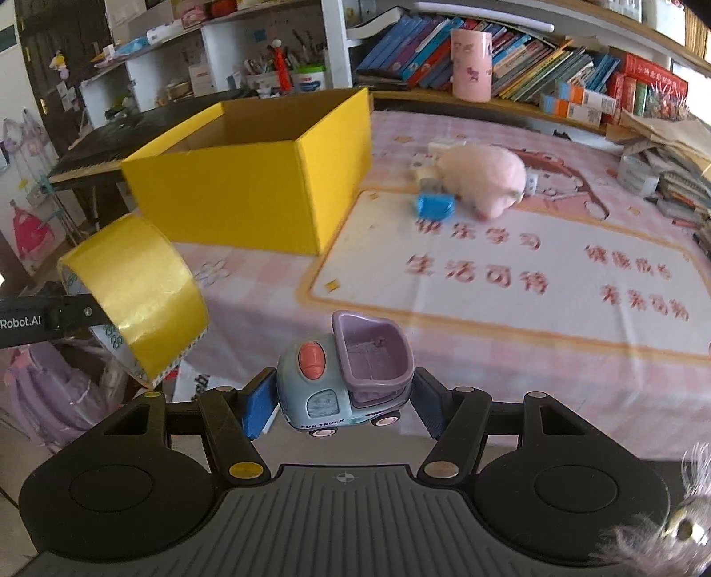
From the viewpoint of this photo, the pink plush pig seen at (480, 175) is 30.5 centimetres away.
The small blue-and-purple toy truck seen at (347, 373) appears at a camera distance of 10.9 centimetres.
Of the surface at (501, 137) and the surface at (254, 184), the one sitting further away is the surface at (501, 137).
